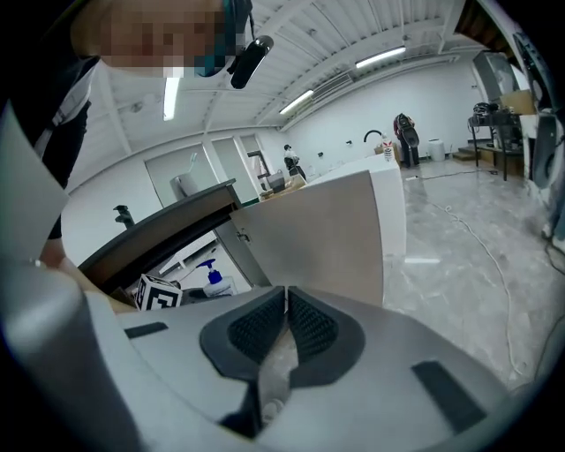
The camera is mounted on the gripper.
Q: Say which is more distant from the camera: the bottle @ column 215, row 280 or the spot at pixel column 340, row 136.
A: The spot at pixel column 340, row 136
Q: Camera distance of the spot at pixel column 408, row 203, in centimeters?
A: ~116.9 centimeters
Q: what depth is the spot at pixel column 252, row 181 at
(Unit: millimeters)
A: ~3940 millimeters
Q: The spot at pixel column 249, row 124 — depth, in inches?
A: ~138.1 inches
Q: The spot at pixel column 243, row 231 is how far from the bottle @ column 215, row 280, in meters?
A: ~0.159 meters
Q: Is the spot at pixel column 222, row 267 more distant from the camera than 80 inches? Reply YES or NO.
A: NO
